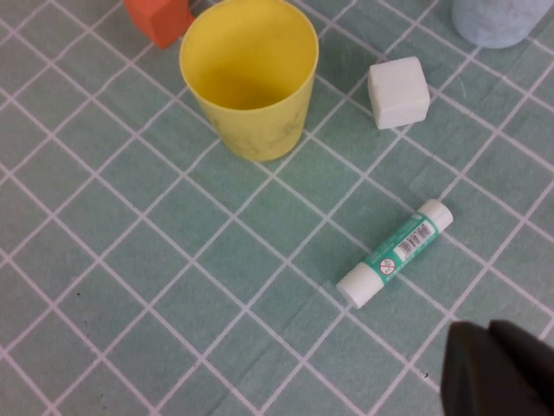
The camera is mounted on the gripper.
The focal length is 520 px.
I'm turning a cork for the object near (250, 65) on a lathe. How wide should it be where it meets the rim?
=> 7.3 cm
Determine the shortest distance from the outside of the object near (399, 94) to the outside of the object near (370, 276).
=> 6.1 cm
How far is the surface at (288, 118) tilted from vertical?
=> 7°
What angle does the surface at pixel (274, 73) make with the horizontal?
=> 82°
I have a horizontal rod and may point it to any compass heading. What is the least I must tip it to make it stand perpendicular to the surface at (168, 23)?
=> 2°
